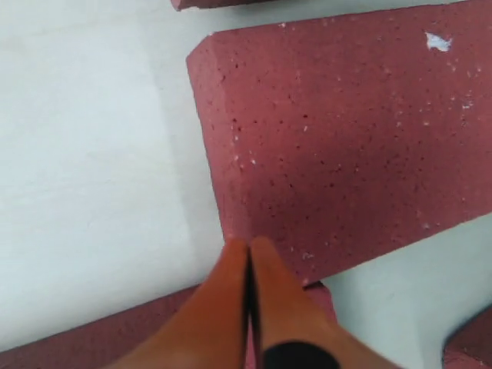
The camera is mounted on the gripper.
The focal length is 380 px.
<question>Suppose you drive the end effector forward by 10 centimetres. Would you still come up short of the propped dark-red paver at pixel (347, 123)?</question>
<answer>No.</answer>
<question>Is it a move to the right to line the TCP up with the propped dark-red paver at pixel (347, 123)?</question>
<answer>Yes.</answer>
